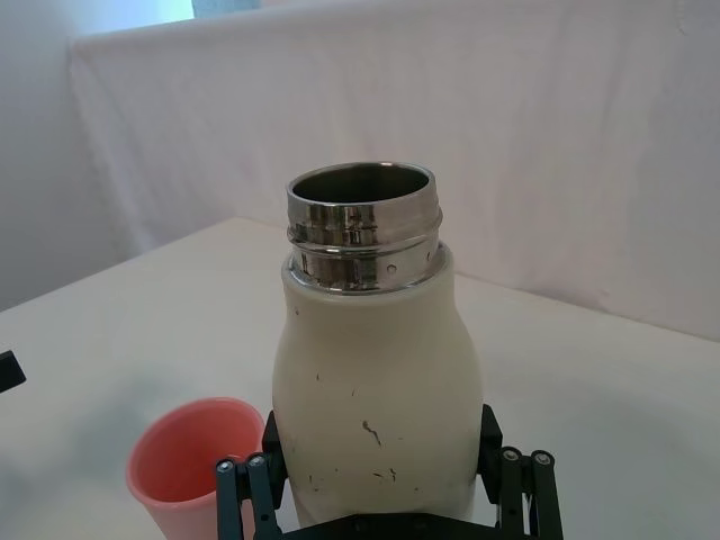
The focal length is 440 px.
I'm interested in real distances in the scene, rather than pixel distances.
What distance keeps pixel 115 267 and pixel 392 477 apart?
627mm

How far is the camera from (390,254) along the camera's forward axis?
10.7 centimetres

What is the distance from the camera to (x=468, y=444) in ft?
0.45

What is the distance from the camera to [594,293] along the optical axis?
0.43 metres

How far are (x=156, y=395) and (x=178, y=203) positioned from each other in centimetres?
53.6

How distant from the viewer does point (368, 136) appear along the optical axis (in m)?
0.51

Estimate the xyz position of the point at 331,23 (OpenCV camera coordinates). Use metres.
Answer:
(-0.035, -0.273, 0.473)

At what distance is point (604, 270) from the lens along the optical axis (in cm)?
41.8

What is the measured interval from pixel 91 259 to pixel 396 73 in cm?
80.4

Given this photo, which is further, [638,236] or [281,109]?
[281,109]

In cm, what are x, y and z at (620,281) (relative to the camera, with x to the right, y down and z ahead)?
(24.2, 0.4, 41.4)

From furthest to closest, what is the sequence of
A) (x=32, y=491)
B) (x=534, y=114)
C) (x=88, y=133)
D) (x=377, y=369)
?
(x=88, y=133) > (x=534, y=114) > (x=32, y=491) > (x=377, y=369)

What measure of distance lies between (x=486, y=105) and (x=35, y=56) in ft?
2.68

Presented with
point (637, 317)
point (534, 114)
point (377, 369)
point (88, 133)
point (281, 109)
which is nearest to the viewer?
point (377, 369)

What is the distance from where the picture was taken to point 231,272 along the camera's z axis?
584 mm

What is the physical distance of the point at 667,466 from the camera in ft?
0.94

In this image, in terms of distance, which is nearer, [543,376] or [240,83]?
[543,376]

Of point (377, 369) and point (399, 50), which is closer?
point (377, 369)

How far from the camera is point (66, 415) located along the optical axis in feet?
1.21

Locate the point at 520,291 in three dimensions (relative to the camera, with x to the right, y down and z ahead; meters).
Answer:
(0.173, 0.016, 0.488)

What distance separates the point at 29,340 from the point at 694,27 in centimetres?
66.2

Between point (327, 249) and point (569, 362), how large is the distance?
0.34 meters

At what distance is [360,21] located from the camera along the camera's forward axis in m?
0.45
